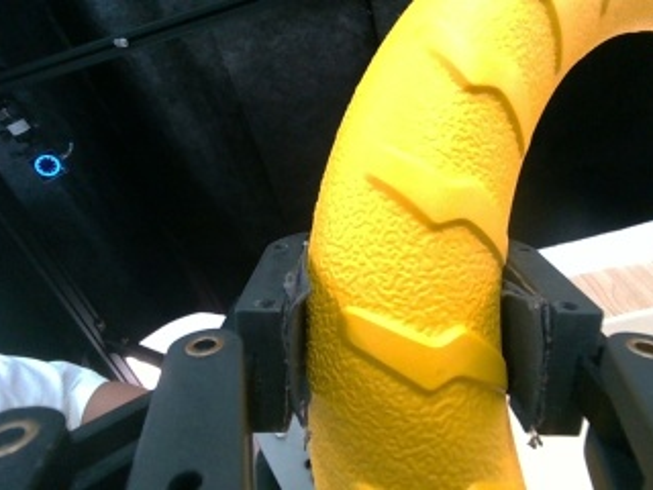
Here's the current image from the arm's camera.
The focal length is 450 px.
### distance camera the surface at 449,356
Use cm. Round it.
7 centimetres

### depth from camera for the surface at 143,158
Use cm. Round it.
119 centimetres

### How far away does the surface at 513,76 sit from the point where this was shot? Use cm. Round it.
7 centimetres

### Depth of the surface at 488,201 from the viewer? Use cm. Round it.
7 centimetres

